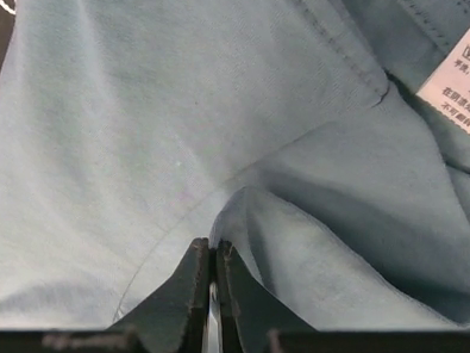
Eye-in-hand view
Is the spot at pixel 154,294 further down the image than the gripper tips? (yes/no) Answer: Yes.
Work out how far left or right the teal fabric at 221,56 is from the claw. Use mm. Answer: right by 3
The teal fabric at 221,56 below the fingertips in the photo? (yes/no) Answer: No.
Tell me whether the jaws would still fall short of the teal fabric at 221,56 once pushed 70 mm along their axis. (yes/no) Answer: No.
